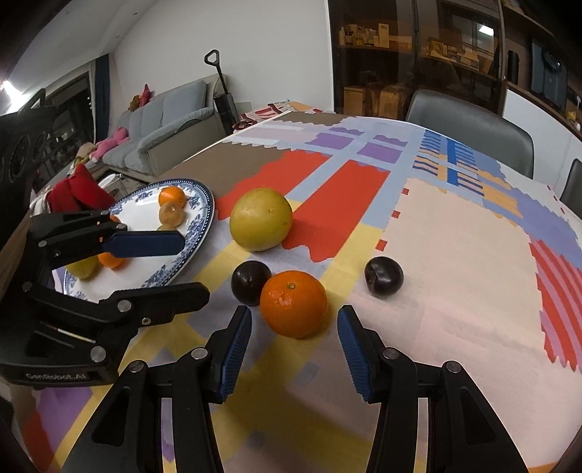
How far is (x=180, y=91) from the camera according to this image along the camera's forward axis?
159.7 cm

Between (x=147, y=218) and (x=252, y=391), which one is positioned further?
(x=147, y=218)

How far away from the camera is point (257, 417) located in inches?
3.88

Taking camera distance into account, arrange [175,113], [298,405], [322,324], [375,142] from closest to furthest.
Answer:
[298,405], [322,324], [375,142], [175,113]

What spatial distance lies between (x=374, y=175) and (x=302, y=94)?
146.7 cm

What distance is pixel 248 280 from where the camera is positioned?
138 mm

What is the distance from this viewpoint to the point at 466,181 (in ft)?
0.811

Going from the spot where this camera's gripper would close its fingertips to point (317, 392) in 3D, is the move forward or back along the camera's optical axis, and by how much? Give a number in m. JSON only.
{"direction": "back", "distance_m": 0.022}

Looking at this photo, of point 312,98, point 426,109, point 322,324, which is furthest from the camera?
point 312,98

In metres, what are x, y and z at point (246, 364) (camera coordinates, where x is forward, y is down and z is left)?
(0.121, 0.069, 0.029)

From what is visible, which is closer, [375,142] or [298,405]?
[298,405]

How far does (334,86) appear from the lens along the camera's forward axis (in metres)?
0.911

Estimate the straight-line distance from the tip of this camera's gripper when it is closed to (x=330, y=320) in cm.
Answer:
2.4

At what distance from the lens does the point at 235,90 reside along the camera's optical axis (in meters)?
1.532

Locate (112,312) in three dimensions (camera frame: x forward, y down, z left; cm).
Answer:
(6.9, 2.6, 7.6)

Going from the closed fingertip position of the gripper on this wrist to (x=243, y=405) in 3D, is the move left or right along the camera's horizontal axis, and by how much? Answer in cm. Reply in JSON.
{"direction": "left", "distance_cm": 3.0}

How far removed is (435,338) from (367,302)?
0.181 feet

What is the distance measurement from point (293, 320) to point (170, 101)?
2.649 m

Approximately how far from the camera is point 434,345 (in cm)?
11.5

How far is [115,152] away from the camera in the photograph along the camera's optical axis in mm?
1991

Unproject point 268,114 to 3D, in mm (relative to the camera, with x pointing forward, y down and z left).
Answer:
(1230, -866, 168)

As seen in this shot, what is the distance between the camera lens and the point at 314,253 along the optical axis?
6.98 inches

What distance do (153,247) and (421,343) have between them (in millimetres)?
186

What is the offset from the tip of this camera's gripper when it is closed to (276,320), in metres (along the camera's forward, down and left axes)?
(-0.013, 0.001, 0.011)

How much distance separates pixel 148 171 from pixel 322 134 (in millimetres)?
1660

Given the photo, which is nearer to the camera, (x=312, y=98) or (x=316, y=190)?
(x=316, y=190)

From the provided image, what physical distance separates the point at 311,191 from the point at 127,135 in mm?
3939
